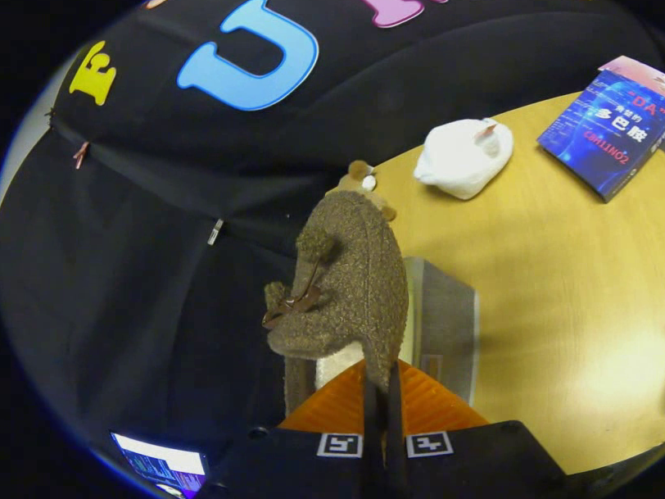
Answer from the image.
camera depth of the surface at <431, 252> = 46.2 cm.
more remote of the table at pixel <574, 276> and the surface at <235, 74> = The surface at <235, 74>.
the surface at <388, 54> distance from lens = 41.3 cm.
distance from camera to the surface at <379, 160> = 72.2 cm.
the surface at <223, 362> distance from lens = 83.8 cm.
